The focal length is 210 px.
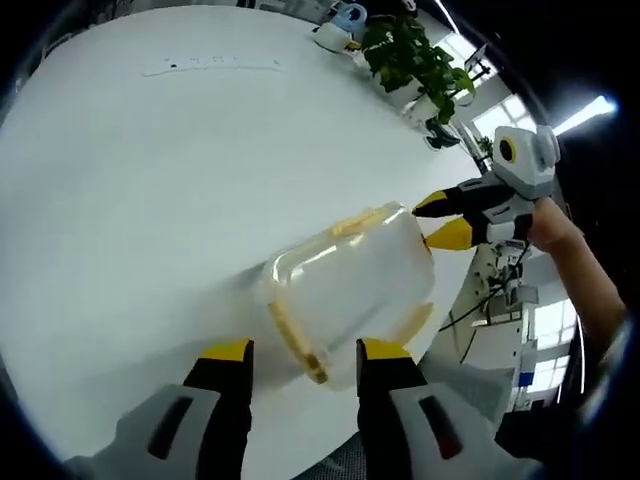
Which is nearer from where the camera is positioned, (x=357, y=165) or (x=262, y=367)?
(x=262, y=367)

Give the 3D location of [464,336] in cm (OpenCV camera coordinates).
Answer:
(189.4, 119.6, 198.0)

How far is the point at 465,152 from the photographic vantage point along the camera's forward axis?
1.014 metres

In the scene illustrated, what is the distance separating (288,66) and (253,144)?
267 mm

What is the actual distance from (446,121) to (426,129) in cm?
17.3

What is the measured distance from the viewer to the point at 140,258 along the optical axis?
0.446 feet

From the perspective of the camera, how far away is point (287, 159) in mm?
246

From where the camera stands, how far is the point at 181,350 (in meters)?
0.133

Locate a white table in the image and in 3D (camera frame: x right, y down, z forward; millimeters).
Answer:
(150, 180), at (-160, -60, 155)

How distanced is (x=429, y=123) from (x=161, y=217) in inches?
33.15

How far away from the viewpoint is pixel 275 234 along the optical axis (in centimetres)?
21.0

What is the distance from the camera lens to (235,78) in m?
0.245

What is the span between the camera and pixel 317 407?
0.564 ft

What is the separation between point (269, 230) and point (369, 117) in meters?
0.367

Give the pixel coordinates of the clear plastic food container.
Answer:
[350,285]

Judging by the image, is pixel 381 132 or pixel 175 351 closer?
pixel 175 351

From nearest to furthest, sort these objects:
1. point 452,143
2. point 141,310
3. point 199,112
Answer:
point 141,310, point 199,112, point 452,143

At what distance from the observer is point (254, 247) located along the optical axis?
19.5 centimetres

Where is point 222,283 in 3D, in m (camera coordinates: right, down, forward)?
(-0.080, 0.036, 0.170)
